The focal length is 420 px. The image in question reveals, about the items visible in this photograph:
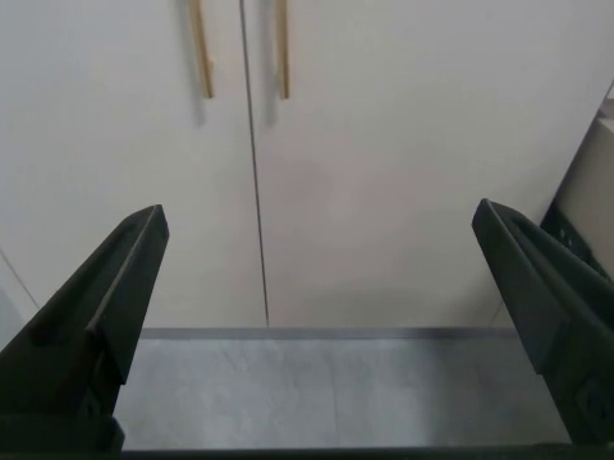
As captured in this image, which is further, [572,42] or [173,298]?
[173,298]

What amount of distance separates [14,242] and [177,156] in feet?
0.96

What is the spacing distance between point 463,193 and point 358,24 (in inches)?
9.23

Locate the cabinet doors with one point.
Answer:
(262, 152)

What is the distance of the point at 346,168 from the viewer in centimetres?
47.6

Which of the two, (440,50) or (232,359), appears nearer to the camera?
(440,50)

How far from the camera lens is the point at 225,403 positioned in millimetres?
691

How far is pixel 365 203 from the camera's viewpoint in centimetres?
50.9

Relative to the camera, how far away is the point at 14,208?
51.8 cm

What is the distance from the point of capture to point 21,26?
0.38 meters

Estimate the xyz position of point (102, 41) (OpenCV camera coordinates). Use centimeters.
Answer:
(-19.4, -18.0, 38.7)

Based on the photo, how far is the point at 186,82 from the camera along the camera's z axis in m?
0.41

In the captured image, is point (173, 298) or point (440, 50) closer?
point (440, 50)

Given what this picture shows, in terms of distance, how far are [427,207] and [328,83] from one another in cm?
20.0

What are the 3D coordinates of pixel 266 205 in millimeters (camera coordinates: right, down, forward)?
(-49, -31, 507)

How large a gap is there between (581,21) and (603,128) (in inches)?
6.48

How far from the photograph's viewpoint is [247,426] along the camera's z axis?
2.187ft

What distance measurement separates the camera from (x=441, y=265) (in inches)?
22.67
